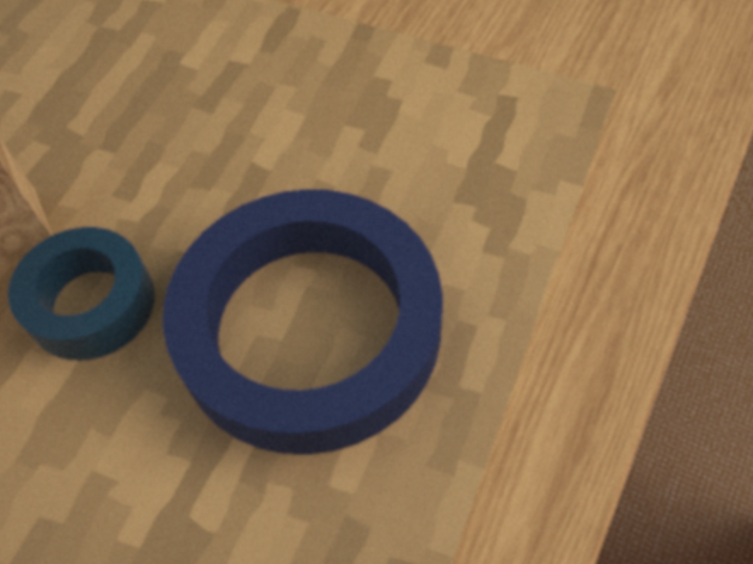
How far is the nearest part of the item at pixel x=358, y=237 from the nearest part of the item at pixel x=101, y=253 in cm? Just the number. 1.3
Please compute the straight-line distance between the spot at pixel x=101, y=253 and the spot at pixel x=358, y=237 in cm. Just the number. 10.7
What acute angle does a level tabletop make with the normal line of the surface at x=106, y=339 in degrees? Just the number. 0
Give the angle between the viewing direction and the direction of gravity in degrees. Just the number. 31
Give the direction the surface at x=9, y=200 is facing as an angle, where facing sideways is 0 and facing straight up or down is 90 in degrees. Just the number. 0
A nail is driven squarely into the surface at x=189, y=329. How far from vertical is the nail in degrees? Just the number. 0
